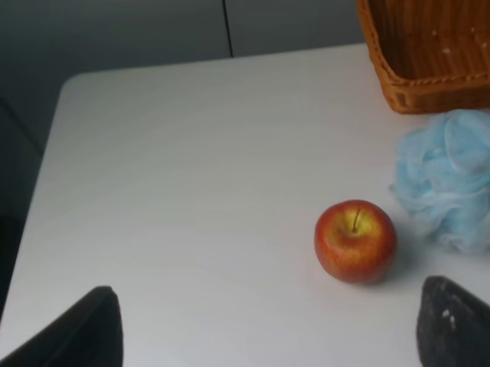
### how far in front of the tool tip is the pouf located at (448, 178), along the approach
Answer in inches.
~11.5 in

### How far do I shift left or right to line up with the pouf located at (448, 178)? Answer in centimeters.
Right: 18.0 cm

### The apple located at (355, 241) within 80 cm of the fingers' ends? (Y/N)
Y

